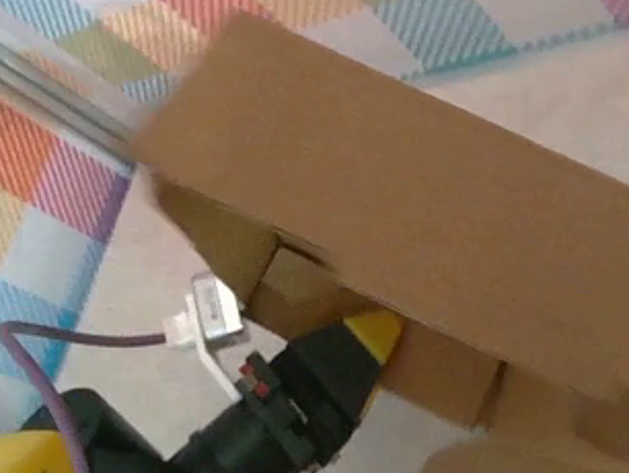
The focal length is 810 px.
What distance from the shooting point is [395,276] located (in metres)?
0.163

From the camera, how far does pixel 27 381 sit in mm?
891

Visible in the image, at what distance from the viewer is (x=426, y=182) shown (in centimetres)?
17.1

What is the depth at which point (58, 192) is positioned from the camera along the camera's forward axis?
36.77 inches

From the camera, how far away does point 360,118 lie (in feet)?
0.576

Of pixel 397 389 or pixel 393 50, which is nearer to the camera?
pixel 397 389

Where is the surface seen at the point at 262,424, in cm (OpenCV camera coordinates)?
(-2.8, 10.1, 45.1)

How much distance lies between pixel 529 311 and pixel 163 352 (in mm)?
623

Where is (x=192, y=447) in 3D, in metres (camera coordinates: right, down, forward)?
(-0.066, 0.115, 0.459)

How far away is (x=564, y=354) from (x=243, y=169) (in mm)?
75

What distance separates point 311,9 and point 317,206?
538 mm

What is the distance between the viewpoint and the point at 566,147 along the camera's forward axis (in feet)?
1.838

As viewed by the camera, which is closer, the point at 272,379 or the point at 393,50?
the point at 272,379

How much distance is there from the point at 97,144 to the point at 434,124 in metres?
0.844

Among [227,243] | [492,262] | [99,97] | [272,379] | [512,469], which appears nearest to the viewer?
[492,262]

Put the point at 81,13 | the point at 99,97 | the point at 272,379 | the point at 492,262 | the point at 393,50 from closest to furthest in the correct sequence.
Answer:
the point at 492,262 → the point at 272,379 → the point at 393,50 → the point at 81,13 → the point at 99,97

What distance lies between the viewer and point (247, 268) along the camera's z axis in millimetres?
383

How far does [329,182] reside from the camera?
16.9 cm

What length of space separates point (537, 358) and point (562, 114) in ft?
1.481

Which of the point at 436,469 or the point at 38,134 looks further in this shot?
the point at 38,134

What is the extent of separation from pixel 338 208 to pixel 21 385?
0.802 meters

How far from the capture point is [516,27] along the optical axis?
24.59 inches

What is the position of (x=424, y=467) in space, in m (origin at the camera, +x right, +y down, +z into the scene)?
(0.071, 0.146, 0.525)
